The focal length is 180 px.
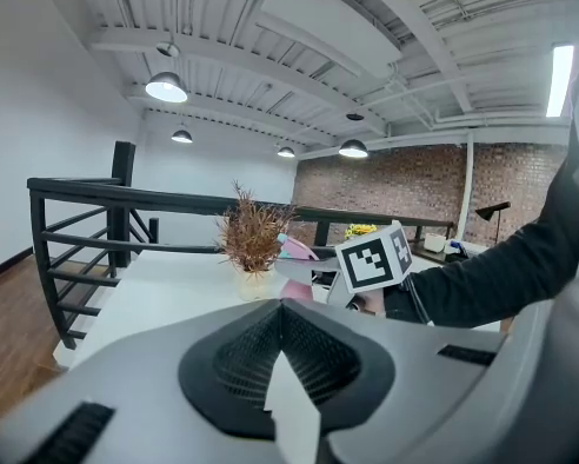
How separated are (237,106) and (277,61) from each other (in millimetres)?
1894

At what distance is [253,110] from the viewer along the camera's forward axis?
12.242 feet

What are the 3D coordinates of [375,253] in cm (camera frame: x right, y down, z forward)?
(10.6, 2.8, 20.8)

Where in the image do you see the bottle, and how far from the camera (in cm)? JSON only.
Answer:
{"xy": [298, 251], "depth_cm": 37.0}

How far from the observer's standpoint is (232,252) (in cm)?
45.2

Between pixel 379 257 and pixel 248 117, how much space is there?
4676mm

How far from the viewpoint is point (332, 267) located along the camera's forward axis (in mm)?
252

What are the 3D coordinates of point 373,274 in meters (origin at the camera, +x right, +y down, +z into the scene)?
(0.105, 0.055, 0.211)

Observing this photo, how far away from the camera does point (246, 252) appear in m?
0.45

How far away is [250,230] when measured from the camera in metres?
0.45

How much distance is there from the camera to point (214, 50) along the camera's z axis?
1566 millimetres

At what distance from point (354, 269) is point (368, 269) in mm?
18

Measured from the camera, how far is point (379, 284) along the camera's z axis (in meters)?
0.21

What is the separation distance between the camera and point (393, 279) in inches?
7.83
